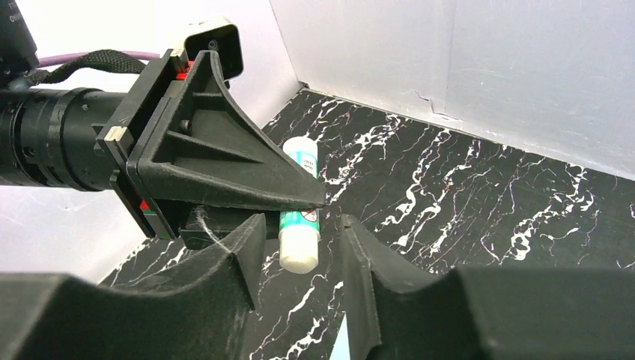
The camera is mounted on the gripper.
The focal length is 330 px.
Q1. Report fingertip-to-glue stick @ (298, 234) range. [cm]
A1. 0.6 cm

